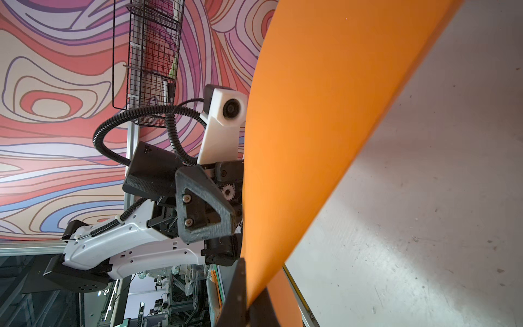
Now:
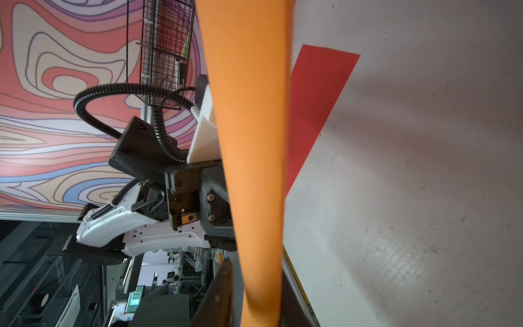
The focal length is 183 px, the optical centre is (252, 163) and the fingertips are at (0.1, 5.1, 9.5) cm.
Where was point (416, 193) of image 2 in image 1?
[396, 191]
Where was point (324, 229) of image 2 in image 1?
[316, 233]
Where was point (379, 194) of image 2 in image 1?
[364, 194]
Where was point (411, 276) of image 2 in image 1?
[399, 267]
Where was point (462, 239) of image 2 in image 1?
[438, 227]
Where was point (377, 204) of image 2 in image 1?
[364, 204]
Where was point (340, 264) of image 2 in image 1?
[335, 265]
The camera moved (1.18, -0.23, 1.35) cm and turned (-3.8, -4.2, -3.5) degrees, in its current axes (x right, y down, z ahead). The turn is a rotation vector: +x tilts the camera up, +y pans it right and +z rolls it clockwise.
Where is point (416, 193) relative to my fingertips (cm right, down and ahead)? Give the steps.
Same point in image 1: (396, 191)
Lens distortion: small
Corrected for the turn = (396, 191) rotated by (3.8, 4.2, 3.5) degrees = (416, 190)
Disparity in y = 190 − 193 = -3 px, too small to triangulate
Depth by eye ≈ 19.6 cm
Right of the camera = (x − centre x) × depth / focal length = (416 − 252) × 19.6 / 183 = 17.6 cm
Down from the camera = (y − centre y) × depth / focal length = (193 − 163) × 19.6 / 183 = 3.2 cm
From the fingertips = (right, down, depth) − fingertips = (17.6, 3.2, 19.6) − (0.1, 5.1, 9.5) = (17.5, -1.9, 10.1) cm
Between the fingers? no
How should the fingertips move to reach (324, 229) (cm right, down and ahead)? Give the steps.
Same point in image 1: (316, 233)
Lens distortion: small
Corrected for the turn = (316, 233) rotated by (3.8, 4.2, 3.5) degrees = (326, 225)
Disparity in y = 225 − 229 = -4 px, too small to triangulate
Depth by eye ≈ 30.9 cm
Right of the camera ≈ 12.1 cm
Down from the camera ≈ 10.5 cm
From the fingertips = (right, down, depth) − fingertips = (12.1, 10.5, 30.9) − (0.1, 5.1, 9.5) = (12.0, 5.4, 21.4) cm
Between the fingers? no
